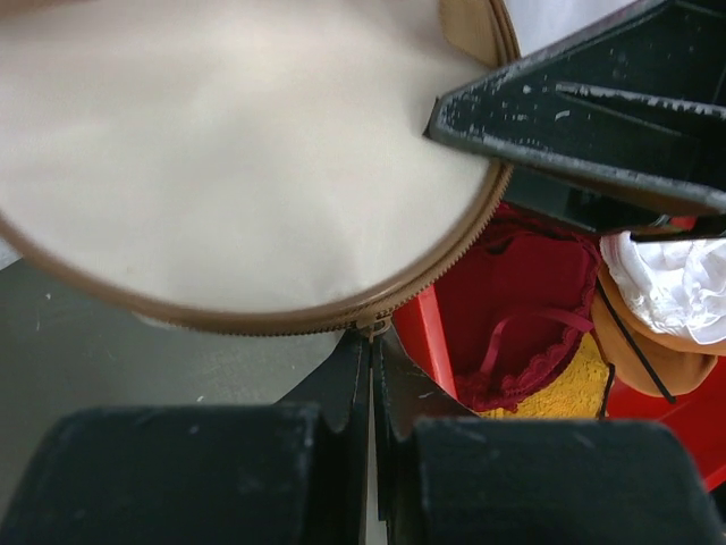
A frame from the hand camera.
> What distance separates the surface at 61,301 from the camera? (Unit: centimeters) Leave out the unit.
25.7
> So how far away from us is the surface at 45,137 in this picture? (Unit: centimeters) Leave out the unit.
10.3
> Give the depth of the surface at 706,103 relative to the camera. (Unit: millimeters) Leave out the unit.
122
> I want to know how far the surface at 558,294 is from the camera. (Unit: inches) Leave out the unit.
10.9
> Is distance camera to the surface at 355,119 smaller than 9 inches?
yes
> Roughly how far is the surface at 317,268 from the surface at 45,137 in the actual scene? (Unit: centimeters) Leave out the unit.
7.1
